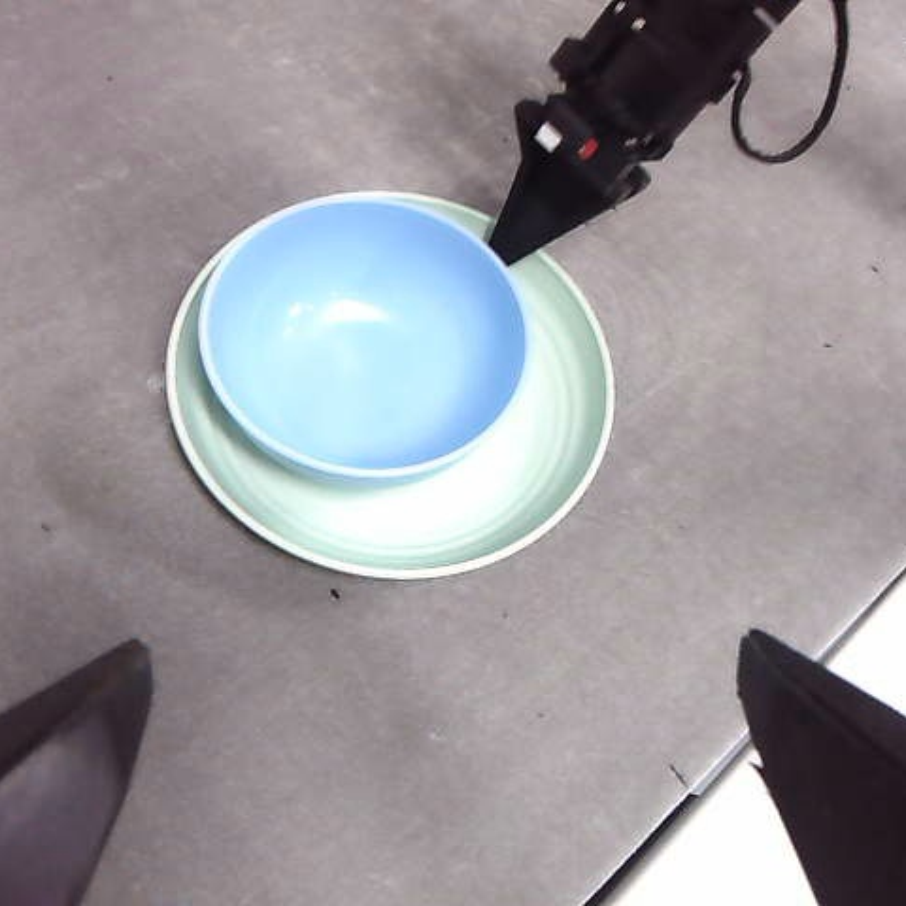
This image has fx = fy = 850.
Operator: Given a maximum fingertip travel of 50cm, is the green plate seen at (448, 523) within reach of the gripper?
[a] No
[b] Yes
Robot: [b] Yes
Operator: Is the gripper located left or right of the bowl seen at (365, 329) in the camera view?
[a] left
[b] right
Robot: [b] right
